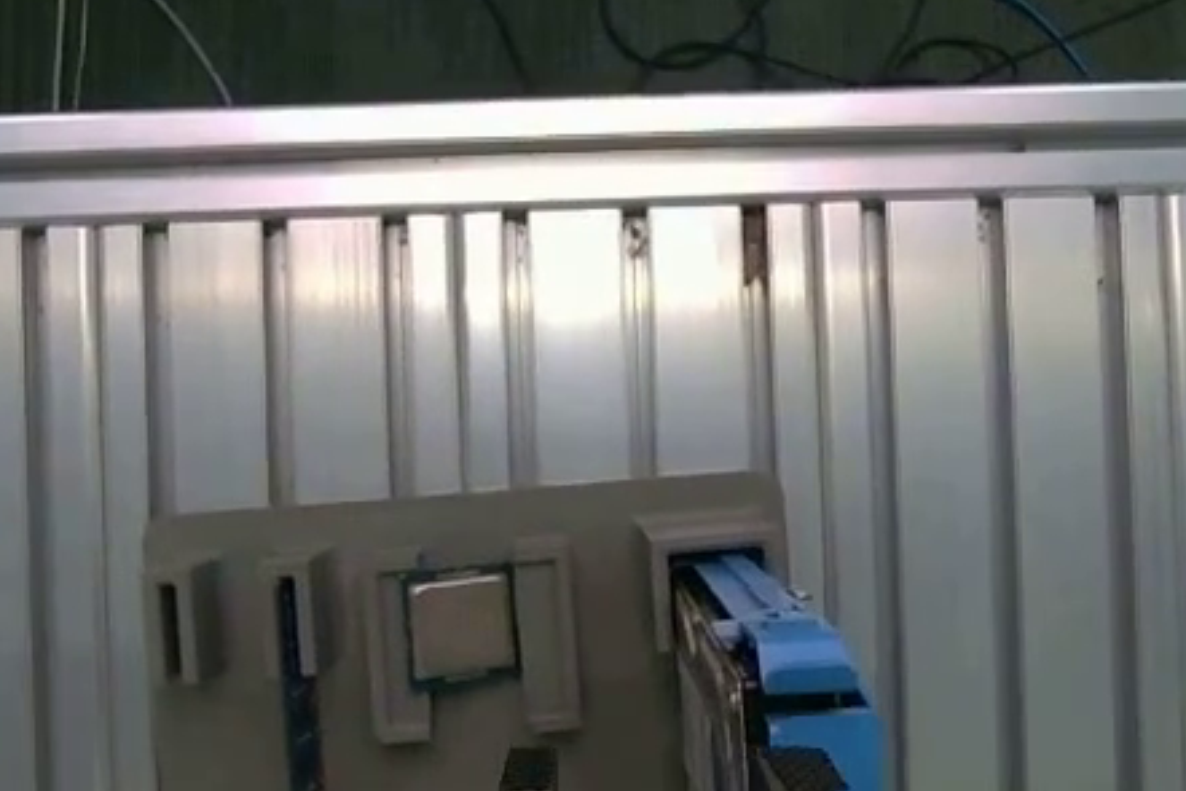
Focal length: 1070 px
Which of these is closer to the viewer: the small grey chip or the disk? The disk
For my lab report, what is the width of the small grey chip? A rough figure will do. 32mm
